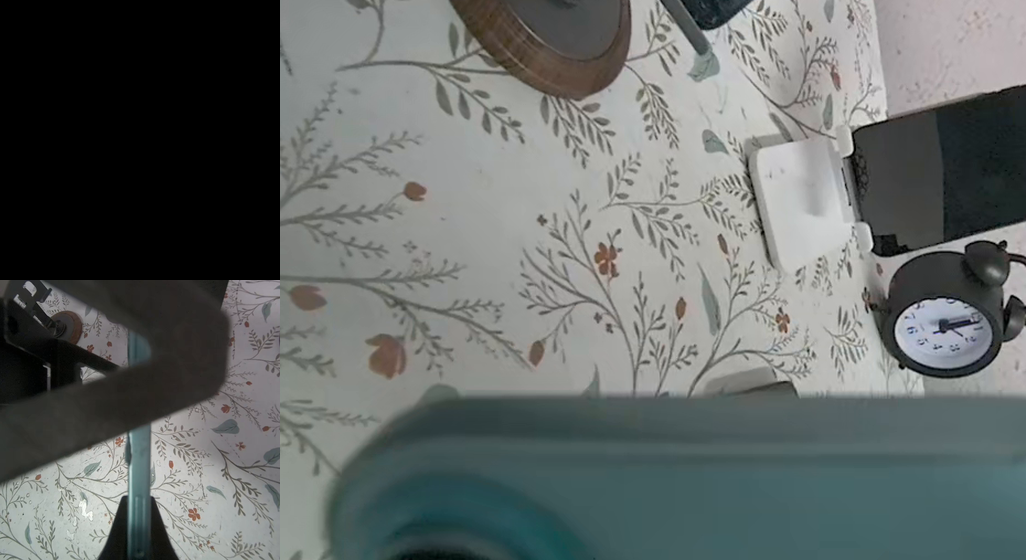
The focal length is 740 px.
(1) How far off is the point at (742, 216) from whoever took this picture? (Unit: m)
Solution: 0.395 m
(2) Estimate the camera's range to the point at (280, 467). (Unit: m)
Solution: 0.211 m
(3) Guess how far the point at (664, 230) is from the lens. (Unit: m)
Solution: 0.343 m
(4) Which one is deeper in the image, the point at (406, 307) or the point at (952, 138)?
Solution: the point at (952, 138)
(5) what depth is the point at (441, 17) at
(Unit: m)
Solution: 0.271 m
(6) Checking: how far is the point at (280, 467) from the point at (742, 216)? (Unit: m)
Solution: 0.240 m
